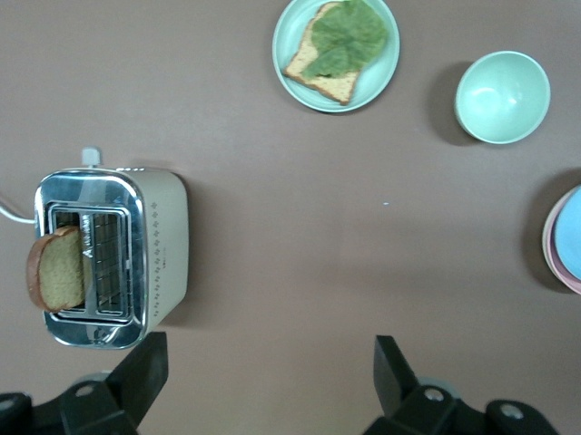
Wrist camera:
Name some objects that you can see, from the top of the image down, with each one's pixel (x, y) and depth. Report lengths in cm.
- mint green plate: [290, 28]; 56.9 cm
- green lettuce leaf: [349, 35]; 54.9 cm
- bread slice: [340, 90]; 56.9 cm
- mint green bowl: [503, 96]; 56.1 cm
- silver toaster: [132, 222]; 46.0 cm
- pink bowl: [556, 267]; 57.3 cm
- bread slice: [54, 275]; 44.6 cm

